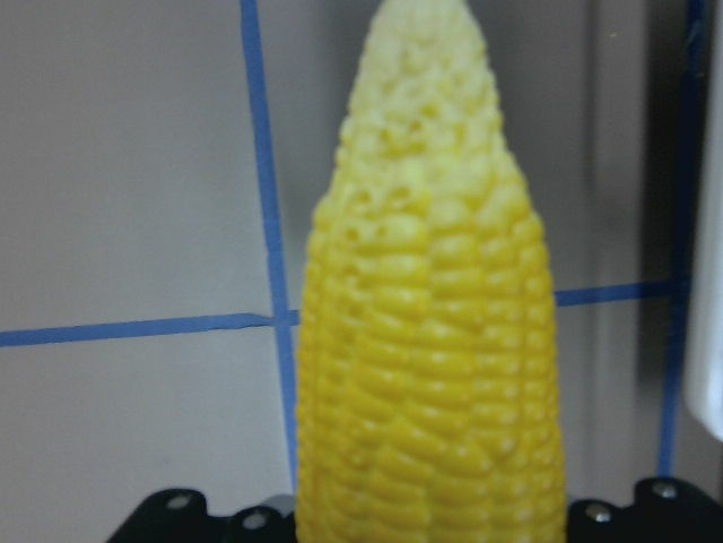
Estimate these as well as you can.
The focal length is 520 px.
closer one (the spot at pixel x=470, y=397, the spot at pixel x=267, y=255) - the spot at pixel x=470, y=397
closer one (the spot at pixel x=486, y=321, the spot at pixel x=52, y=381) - the spot at pixel x=486, y=321
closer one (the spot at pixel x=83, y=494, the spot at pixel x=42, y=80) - the spot at pixel x=42, y=80
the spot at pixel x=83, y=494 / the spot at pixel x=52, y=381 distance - 8.5cm
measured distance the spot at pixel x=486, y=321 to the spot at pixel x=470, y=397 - 1.4cm
